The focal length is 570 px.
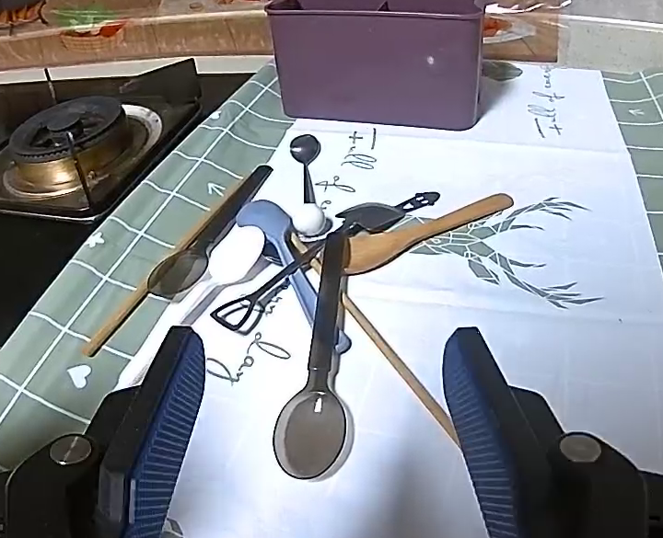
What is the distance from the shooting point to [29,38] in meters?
0.732

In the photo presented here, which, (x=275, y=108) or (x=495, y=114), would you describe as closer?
(x=495, y=114)

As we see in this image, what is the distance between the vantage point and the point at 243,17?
638 millimetres

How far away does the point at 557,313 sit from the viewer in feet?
1.010

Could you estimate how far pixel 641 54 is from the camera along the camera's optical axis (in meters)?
0.536

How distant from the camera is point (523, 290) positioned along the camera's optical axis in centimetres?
32.5

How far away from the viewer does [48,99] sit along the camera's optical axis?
622mm

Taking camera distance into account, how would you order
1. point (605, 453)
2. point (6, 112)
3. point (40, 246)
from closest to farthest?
1. point (605, 453)
2. point (40, 246)
3. point (6, 112)

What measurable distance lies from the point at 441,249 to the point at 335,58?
21.1 centimetres

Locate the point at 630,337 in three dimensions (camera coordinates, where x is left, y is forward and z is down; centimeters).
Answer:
(-16.6, 28.5, 4.2)

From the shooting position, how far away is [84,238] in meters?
0.390

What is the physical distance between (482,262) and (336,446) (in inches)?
6.16

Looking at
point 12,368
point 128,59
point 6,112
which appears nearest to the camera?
point 12,368

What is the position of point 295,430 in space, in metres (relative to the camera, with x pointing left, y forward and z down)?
(0.017, 0.263, 0.078)

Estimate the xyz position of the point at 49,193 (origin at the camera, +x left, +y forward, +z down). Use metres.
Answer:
(0.243, 0.443, -0.059)

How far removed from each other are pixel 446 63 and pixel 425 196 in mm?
122

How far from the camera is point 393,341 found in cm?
30.5

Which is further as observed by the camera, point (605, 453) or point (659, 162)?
point (659, 162)

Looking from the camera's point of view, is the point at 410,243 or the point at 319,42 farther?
the point at 319,42

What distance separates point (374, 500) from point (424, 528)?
1.00 inches

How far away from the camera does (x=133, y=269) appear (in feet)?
1.182

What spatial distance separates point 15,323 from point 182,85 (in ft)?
0.975

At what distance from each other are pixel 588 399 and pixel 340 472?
12.8cm
